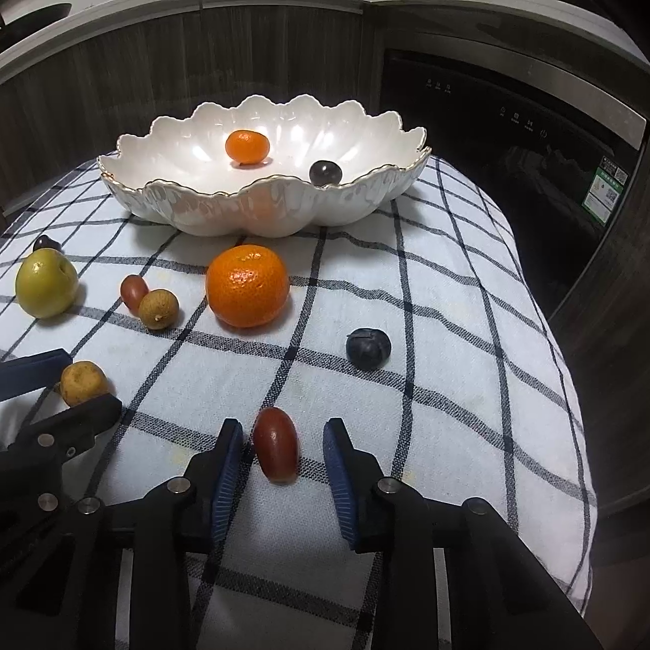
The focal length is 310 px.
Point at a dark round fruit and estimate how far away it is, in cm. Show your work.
Location: (368, 346)
Opposite edges: (346, 349), (390, 349)
Size in the image = 390 - 346 = 44 px
True size ~ 2.2 cm
Depth = focal length * true size / size in the image = 310 * 2.2 / 44 = 15.5 cm
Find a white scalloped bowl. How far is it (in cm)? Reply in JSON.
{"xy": [176, 174], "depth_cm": 27.4}
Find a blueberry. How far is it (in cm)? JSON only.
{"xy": [43, 242], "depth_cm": 20.0}
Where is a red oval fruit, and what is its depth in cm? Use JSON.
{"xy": [273, 429], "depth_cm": 11.6}
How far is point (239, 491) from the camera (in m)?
0.114
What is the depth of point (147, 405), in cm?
13.8
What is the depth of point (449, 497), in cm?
10.5
